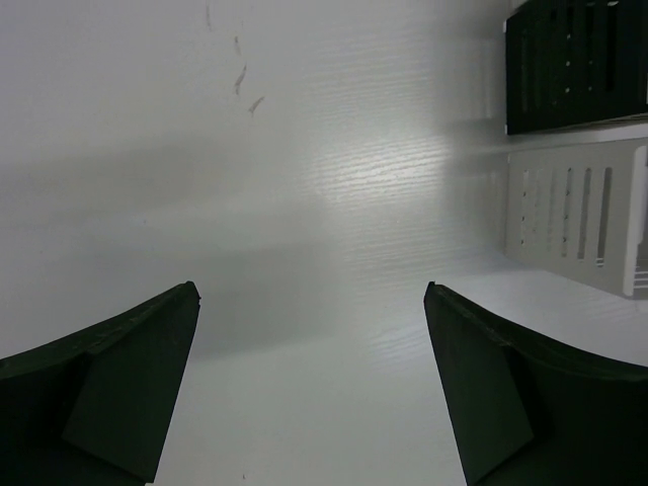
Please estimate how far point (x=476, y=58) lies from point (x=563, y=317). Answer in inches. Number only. 7.9
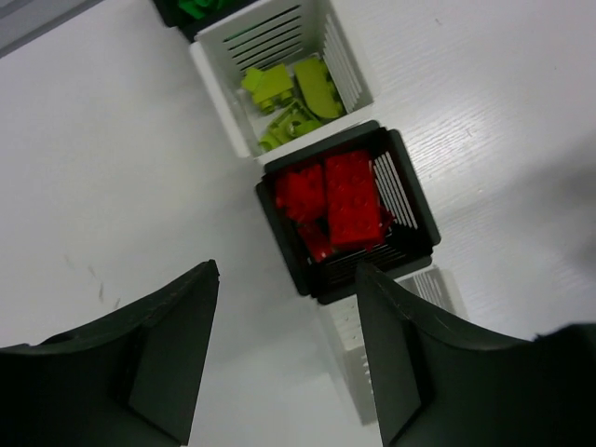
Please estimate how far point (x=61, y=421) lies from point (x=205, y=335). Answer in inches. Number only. 2.9
